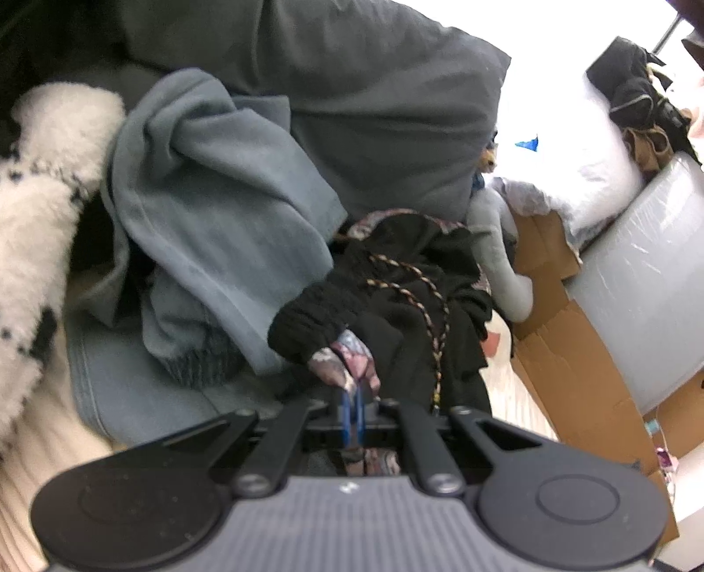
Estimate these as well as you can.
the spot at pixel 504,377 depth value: 57cm
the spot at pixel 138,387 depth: 22cm
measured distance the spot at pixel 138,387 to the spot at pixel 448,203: 55cm
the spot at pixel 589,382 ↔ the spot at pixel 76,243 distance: 95cm
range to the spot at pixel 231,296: 25cm
